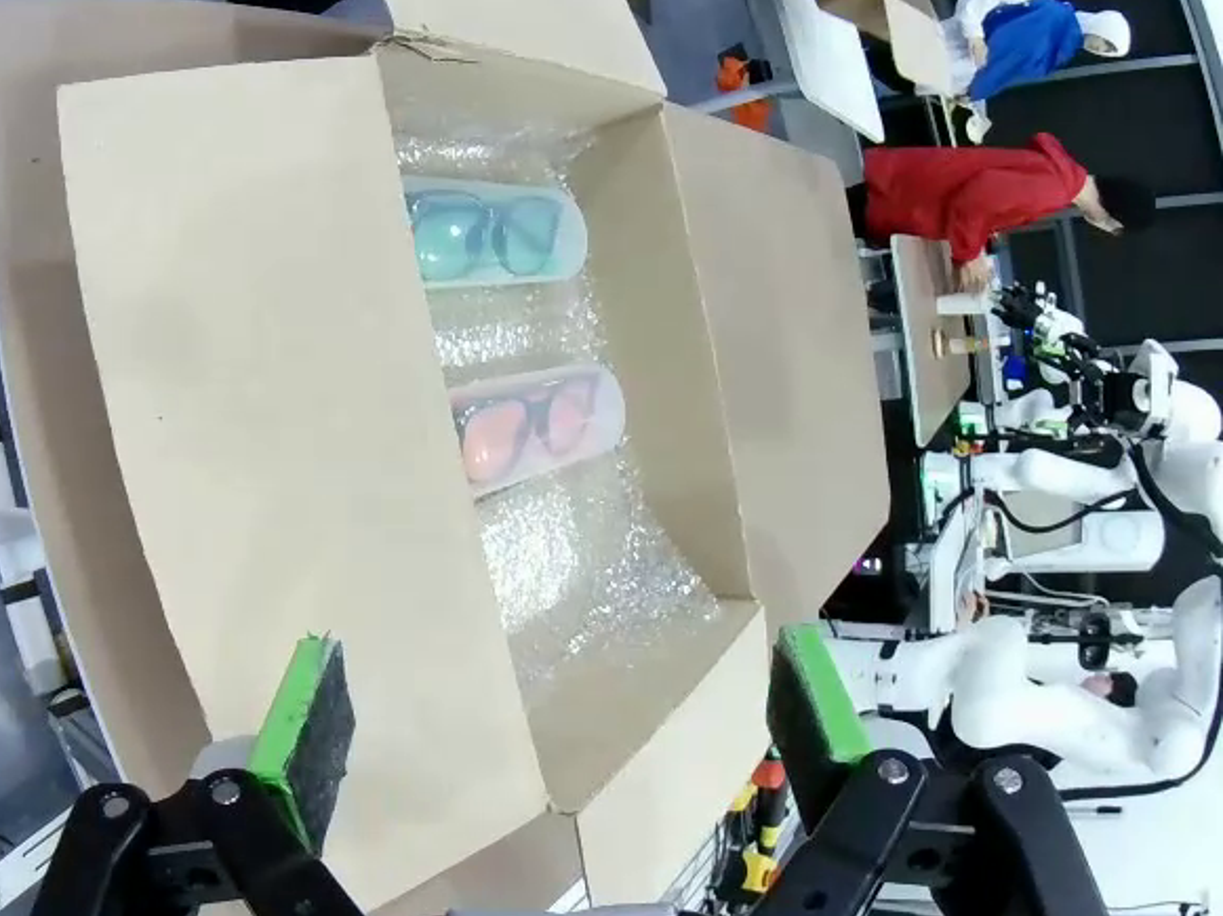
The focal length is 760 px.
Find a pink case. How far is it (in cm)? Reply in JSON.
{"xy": [535, 422], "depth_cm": 49.8}
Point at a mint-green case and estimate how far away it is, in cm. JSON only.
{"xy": [491, 230], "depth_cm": 45.5}
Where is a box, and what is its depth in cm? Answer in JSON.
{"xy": [234, 409], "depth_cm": 24.8}
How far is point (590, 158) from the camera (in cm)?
51.1
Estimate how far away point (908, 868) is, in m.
0.090
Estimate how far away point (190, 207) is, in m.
0.239
